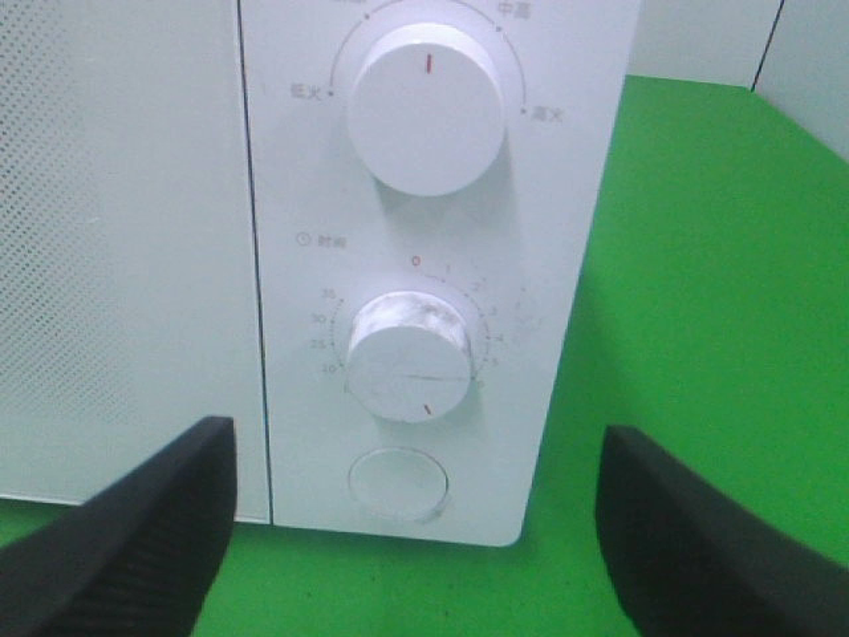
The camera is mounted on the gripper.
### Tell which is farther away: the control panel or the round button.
The round button.

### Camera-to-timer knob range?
18.8 cm.

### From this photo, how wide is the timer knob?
3.5 cm.

